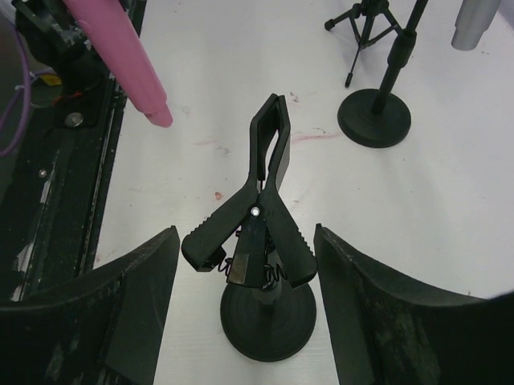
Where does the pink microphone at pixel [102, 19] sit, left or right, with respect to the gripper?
left

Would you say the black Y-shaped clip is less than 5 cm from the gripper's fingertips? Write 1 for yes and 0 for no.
1

